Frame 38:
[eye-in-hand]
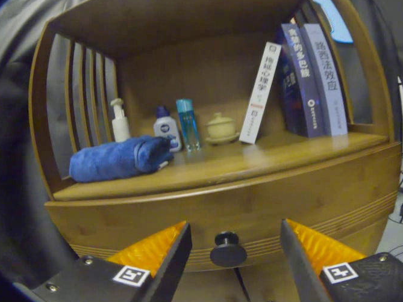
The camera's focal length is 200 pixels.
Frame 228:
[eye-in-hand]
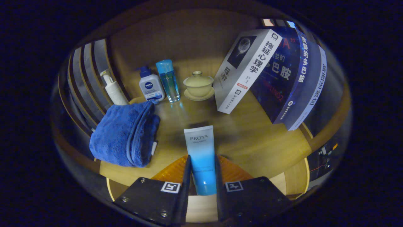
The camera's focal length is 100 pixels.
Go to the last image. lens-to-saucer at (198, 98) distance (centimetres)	27.1
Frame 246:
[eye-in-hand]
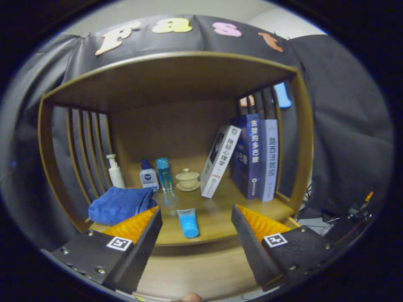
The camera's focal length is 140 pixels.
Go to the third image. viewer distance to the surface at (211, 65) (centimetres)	20.8
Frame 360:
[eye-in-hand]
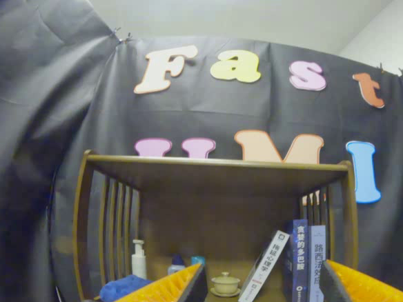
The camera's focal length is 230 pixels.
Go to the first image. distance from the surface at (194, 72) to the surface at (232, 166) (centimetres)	41.2
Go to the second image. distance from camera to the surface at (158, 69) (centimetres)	20.6
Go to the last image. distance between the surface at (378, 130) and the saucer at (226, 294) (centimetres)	102.2
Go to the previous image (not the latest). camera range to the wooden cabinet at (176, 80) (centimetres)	26.5
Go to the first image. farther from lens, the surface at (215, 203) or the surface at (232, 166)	surface at (232, 166)
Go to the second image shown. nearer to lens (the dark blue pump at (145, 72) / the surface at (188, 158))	surface at (188, 158)
